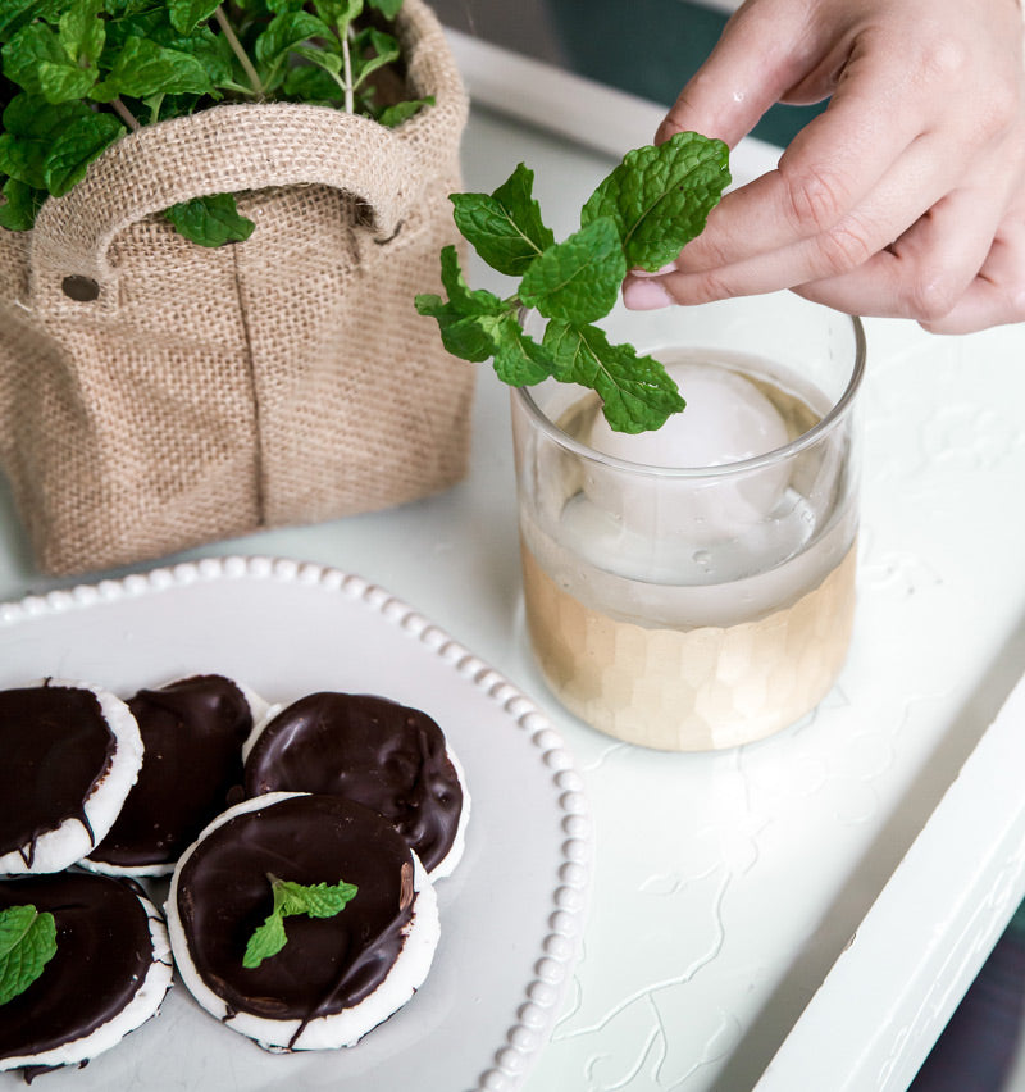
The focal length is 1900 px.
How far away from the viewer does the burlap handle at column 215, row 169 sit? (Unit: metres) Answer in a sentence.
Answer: The z-distance from the camera to the burlap handle at column 215, row 169 is 0.441 m.
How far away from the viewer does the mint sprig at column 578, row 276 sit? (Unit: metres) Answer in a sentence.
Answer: The z-distance from the camera to the mint sprig at column 578, row 276 is 0.395 m.
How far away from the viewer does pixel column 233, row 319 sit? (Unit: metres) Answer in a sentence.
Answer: The z-distance from the camera to pixel column 233, row 319 is 0.497 m.
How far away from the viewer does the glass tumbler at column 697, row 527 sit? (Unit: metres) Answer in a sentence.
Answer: The z-distance from the camera to the glass tumbler at column 697, row 527 is 0.469 m.
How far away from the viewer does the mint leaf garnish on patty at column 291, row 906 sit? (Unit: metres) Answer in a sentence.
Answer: The z-distance from the camera to the mint leaf garnish on patty at column 291, row 906 is 0.436 m.
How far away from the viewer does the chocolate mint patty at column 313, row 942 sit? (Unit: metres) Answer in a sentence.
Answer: The z-distance from the camera to the chocolate mint patty at column 313, row 942 is 0.435 m.
